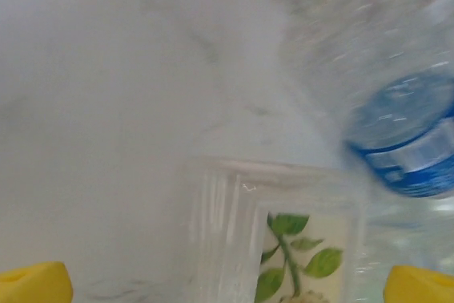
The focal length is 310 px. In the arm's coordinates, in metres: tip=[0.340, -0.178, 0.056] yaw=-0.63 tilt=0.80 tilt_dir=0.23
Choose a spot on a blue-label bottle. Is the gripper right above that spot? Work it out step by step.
Blue-label bottle: pixel (417, 144)
Where the gripper would land: (166, 256)
Error right in the picture ≈ 0.112 m
Error up in the picture ≈ 0.053 m
Picture right, in the arm's axes = (cos(yaw), sin(yaw)) = (cos(-0.63), sin(-0.63)) = (0.808, -0.589)
Picture up, in the arm's axes = (-sin(yaw), cos(yaw)) = (0.589, 0.808)
Move = error right × picture right + error up × picture up = 0.112 × (0.808, -0.589) + 0.053 × (0.589, 0.808) = (0.122, -0.023) m
Goal = tip + move = (0.340, -0.178) + (0.122, -0.023) = (0.462, -0.201) m
Distance to move = √(0.122² + (-0.023)²) = 0.124 m
Lined up (within 0.02 m)? 0.124 ≥ 0.02, so no
